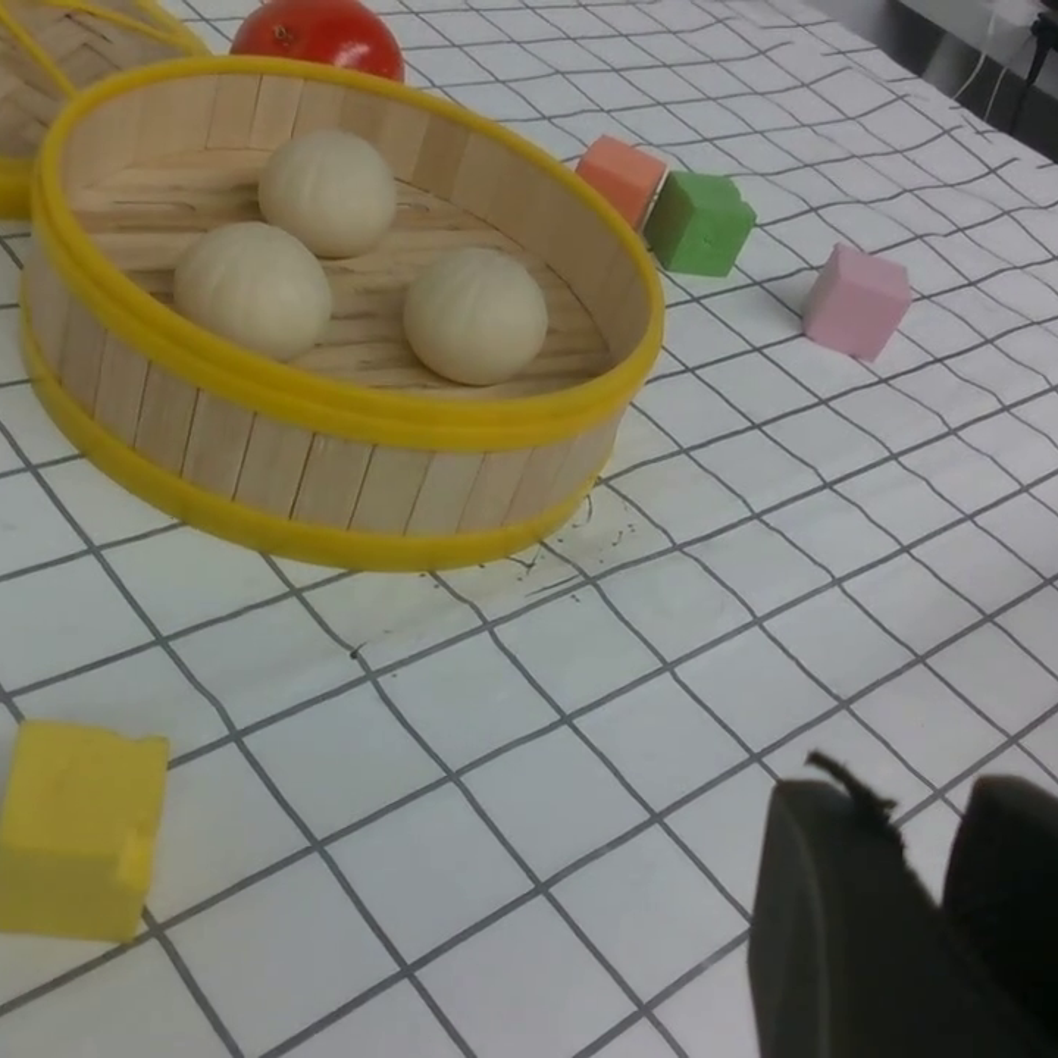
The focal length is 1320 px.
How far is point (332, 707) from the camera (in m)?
0.380
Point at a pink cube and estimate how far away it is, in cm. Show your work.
Position in the image: (858, 296)
Edge pixels: (838, 350), (877, 258)
Size in pixels = sqrt((877 - 838)^2 + (350 - 258)^2) = 100 px
Real size: about 4.5 cm
Distance = focal length * real size / size in pixels = 1320 * 4.5 / 100 = 59.4 cm
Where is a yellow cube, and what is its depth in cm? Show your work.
Position in the image: (81, 813)
Edge pixels: (61, 937), (92, 729)
Size in pixels = sqrt((92 - 61)^2 + (937 - 729)^2) = 210 px
Real size: about 4.7 cm
Distance = focal length * real size / size in pixels = 1320 * 4.7 / 210 = 29.5 cm
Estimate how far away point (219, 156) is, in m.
0.532
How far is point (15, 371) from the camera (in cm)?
45.0
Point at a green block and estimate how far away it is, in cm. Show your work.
Position in the image: (701, 222)
Edge pixels: (675, 272), (723, 176)
Size in pixels = sqrt((723 - 675)^2 + (272 - 176)^2) = 107 px
Real size: about 5.1 cm
Distance = focal length * real size / size in pixels = 1320 * 5.1 / 107 = 62.9 cm
